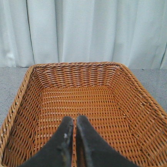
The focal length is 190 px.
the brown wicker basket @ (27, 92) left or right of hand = left
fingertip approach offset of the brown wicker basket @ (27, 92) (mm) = 254
